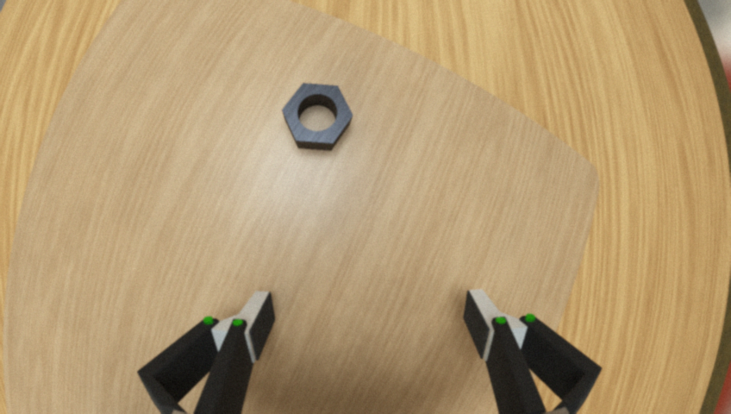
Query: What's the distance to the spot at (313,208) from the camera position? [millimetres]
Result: 171 mm
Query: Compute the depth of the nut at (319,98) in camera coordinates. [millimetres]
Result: 165 mm
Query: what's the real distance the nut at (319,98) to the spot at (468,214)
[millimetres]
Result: 108 mm
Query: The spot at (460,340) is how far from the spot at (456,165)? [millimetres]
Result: 107 mm
